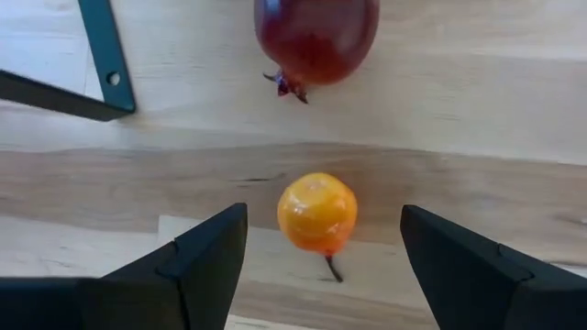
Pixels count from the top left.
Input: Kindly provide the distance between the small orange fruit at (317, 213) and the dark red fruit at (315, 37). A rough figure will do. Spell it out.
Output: Six centimetres.
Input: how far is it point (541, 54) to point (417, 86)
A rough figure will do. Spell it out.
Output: Five centimetres.
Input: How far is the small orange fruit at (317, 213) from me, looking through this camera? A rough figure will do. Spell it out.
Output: Eleven centimetres.
